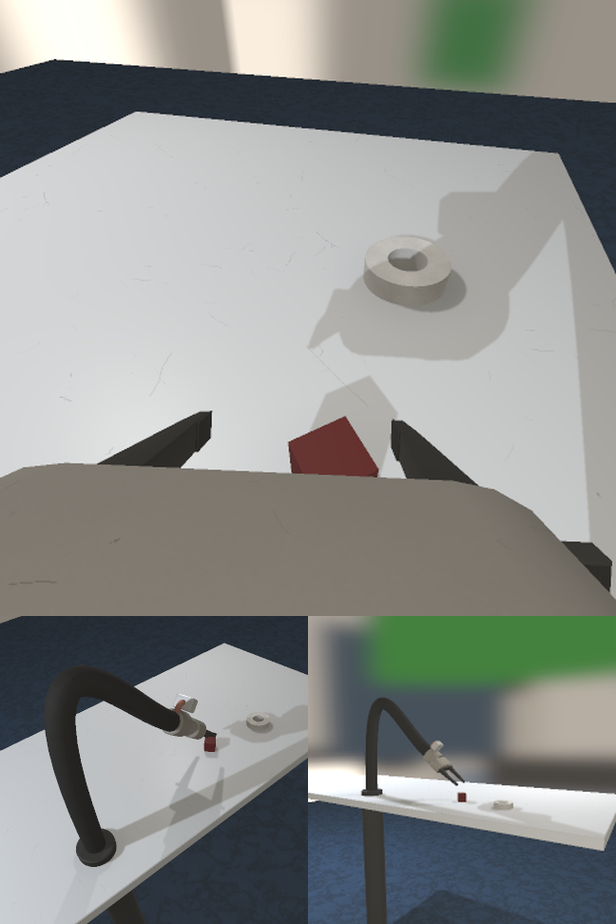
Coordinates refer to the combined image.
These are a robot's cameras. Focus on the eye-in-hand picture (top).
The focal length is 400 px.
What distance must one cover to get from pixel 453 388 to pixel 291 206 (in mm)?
262

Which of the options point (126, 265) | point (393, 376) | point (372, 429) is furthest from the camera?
point (126, 265)

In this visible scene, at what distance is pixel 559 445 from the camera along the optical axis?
0.211m

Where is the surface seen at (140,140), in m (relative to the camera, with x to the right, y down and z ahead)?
(-0.230, -0.232, 0.570)

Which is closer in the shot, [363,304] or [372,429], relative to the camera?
[372,429]

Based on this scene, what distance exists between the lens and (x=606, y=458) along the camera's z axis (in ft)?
0.671

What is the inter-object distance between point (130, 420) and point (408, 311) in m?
0.197

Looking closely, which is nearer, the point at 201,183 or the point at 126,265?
the point at 126,265

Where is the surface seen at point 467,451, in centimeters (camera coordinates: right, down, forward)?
(8.7, 7.8, 21.1)

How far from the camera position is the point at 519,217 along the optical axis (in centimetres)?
39.6

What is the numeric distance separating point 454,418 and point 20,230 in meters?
0.416

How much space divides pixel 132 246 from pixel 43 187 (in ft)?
0.595

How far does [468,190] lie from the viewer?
1.451 ft

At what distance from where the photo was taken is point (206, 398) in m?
0.244

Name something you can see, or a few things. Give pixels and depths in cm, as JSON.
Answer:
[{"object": "cube", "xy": [332, 452], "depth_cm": 18.2}]

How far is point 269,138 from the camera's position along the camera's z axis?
1.882ft

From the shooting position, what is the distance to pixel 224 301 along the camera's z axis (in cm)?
31.0

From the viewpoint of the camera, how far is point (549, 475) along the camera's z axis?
0.654 ft
